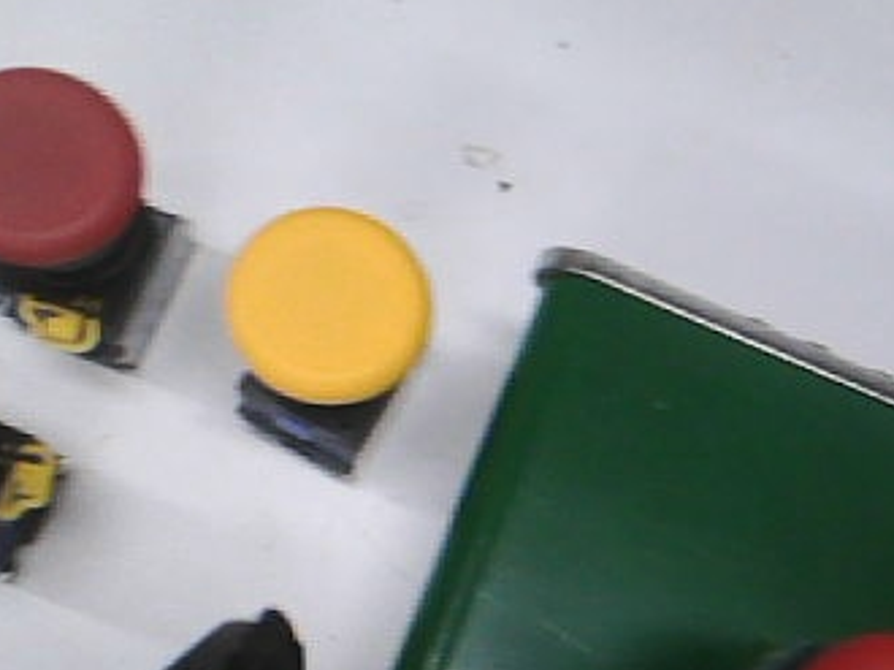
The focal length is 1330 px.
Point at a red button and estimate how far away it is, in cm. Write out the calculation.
Position in the image: (31, 153)
Edges: (32, 69), (32, 264)
Apparent span = 264 - 69 = 195 px
Real span: about 3.7 cm
Depth = focal length * real span / apparent span = 1330 * 3.7 / 195 = 25.2 cm
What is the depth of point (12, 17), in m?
0.326
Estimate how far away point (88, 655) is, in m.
0.294
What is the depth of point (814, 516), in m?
0.261
